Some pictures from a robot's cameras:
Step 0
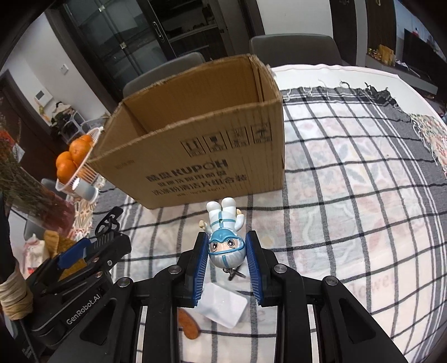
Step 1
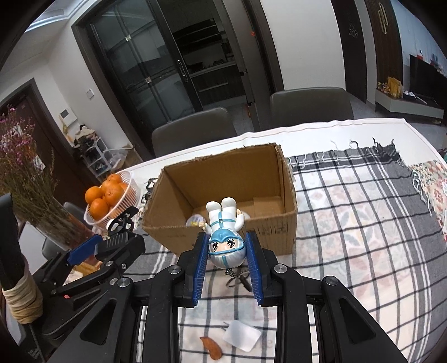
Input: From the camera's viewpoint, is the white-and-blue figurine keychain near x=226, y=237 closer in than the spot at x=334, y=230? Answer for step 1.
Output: yes
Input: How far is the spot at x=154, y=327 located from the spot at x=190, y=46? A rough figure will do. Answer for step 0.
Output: It's about 3487 mm.
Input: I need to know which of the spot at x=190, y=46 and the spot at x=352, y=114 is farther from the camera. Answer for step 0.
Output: Farther: the spot at x=190, y=46
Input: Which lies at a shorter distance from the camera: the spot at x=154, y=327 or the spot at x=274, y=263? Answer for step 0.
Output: The spot at x=154, y=327 is nearer.
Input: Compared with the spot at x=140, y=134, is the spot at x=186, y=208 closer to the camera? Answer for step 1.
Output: yes
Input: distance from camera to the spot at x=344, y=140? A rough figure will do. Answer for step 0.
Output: It's roughly 252 mm from the lens.
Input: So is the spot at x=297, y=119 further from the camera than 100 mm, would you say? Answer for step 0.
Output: yes
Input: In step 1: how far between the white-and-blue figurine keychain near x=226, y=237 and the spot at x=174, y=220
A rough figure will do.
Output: About 263 mm.
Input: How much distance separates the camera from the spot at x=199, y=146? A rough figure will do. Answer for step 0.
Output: That's 155 mm.
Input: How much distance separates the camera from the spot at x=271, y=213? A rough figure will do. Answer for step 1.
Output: 358 mm.
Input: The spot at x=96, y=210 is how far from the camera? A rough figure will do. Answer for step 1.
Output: Around 419 mm.
